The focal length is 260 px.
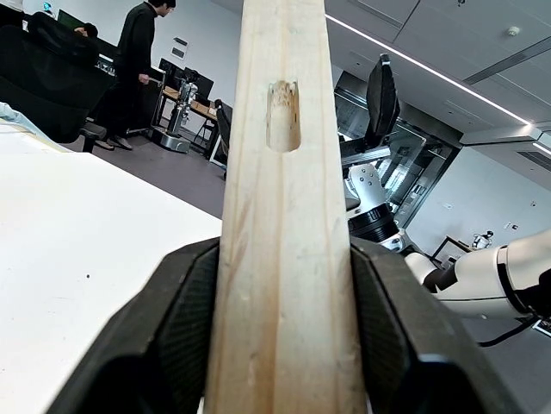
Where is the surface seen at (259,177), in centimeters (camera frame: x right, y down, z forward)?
(-0.7, -1.6, 8.6)

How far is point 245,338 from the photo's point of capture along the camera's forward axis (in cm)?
6.8

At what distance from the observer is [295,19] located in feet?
0.378

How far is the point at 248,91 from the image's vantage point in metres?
0.100

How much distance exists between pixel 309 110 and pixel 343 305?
7.0cm

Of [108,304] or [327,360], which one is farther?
[108,304]

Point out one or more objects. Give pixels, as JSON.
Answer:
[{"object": "long light strip", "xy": [405, 55]}]

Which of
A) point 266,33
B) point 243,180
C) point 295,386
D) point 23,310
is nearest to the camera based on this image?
point 295,386

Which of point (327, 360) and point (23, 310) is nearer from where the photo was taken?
point (327, 360)

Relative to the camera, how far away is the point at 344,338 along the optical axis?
0.068m

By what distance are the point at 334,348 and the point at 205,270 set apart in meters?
0.039

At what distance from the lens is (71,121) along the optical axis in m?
1.307

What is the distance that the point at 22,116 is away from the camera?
1166 millimetres

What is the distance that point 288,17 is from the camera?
11.5cm

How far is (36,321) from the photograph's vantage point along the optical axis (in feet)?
0.802

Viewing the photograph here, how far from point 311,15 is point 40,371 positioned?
315mm

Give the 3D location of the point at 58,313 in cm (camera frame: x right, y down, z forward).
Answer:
(-22.4, 8.9, 26.2)

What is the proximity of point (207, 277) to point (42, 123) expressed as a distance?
1.692 m
